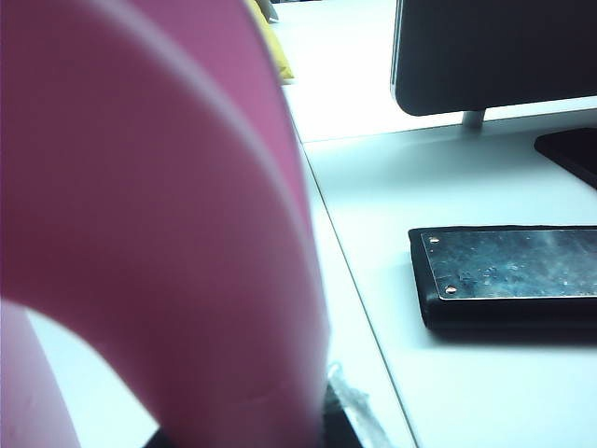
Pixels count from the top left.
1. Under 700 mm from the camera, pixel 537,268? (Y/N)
Y
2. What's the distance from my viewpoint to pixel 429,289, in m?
I'd estimate 0.269 m.
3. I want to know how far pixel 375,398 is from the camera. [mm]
It's roughly 239 mm from the lens.
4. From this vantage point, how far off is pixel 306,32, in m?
0.927 m.
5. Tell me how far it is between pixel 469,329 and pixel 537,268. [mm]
Somewhere around 59 mm.
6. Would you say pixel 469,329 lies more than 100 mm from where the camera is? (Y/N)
Y
